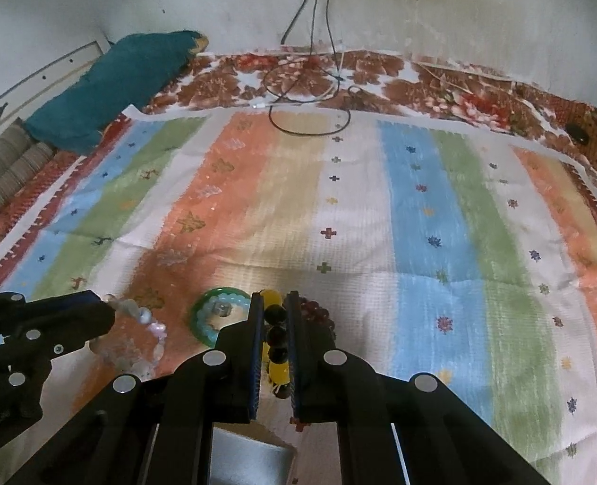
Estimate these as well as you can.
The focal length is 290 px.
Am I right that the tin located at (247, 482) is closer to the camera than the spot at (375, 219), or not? yes
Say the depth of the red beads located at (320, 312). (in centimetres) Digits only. 29.6
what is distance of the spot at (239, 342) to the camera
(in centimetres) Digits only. 8.7
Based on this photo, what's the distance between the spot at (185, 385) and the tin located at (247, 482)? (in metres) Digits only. 0.205
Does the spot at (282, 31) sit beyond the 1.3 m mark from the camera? no
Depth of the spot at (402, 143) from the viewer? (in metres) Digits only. 0.512
